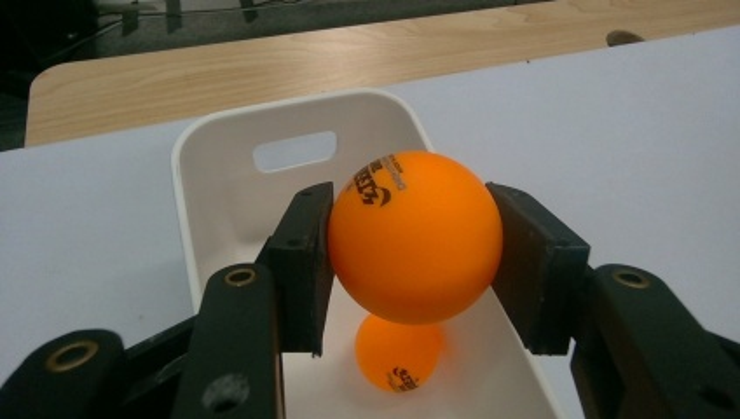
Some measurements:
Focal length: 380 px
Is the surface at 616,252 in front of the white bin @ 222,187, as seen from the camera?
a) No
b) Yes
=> a
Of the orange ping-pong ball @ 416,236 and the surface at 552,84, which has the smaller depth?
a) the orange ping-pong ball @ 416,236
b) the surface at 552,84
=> a
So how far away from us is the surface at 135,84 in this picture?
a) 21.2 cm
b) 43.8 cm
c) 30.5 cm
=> c
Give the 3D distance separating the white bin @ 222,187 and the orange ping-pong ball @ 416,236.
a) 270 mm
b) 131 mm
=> b
